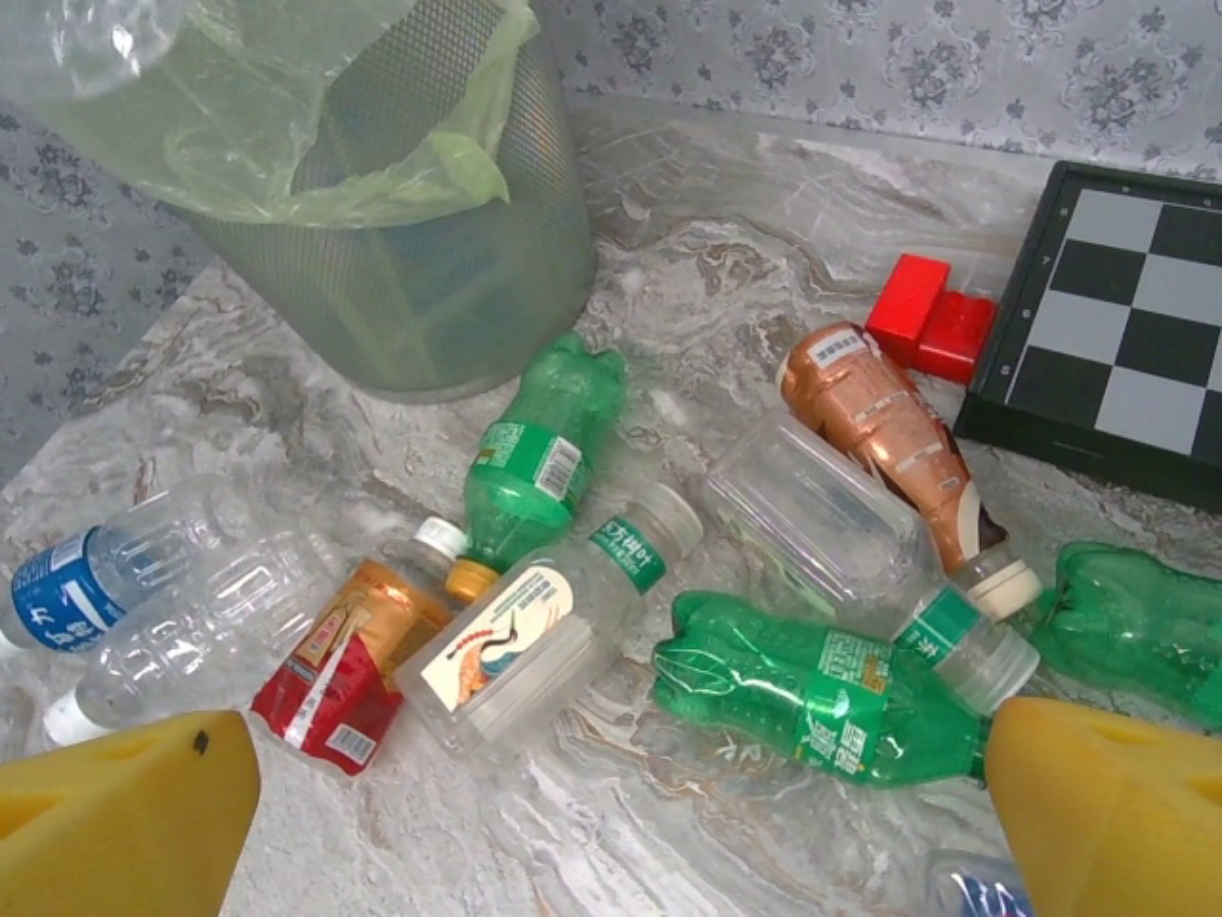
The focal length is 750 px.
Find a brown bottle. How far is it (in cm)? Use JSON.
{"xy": [883, 430], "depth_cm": 36.0}
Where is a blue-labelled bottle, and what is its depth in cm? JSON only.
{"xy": [105, 575], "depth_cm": 41.2}
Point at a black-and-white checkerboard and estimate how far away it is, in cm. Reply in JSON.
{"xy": [1131, 335], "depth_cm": 37.4}
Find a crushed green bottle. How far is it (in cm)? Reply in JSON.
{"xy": [821, 694], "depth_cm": 30.1}
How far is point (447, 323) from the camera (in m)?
0.429
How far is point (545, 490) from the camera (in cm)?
38.8
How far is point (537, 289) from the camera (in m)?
0.450
